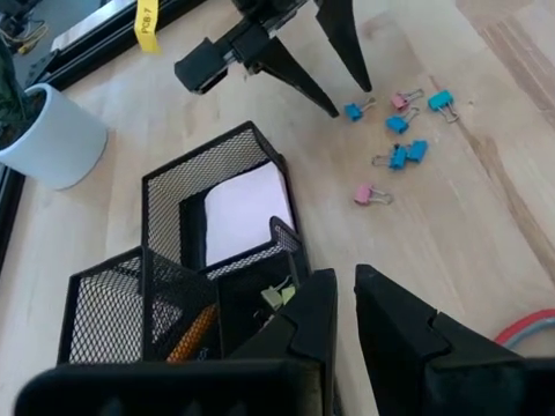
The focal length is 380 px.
Assuming x increases rightward, does the pink clip seen at (369, 195) have a smaller x-coordinate than the image's centre pixel? no
For the slowest grab of the pink clip seen at (369, 195), should the gripper parked at the right or left edge of the picture be used? left
